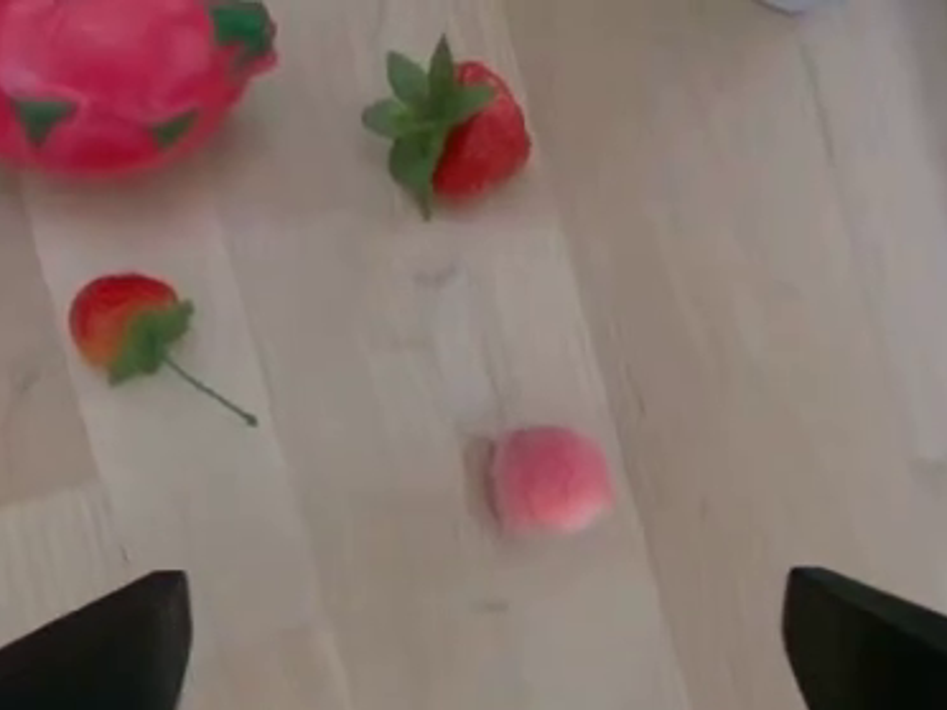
Let's figure out how wide the little peach is. Tell me briefly.
The little peach measures 32 millimeters across.

Depth reading at the strawberry? Use a full sentence.
The z-distance from the camera to the strawberry is 207 millimeters.

what is distance of the big pink fruit to the camera
Use a full sentence.
Relative to the camera, the big pink fruit sits at a depth of 175 millimeters.

What distance separates the stem from the camera? Use a full sentence.
By my estimate, the stem is 200 millimeters from the camera.

What depth would a depth sensor at the camera report for the little peach? Use a full sentence.
The little peach lies at roughly 212 millimeters from the camera.

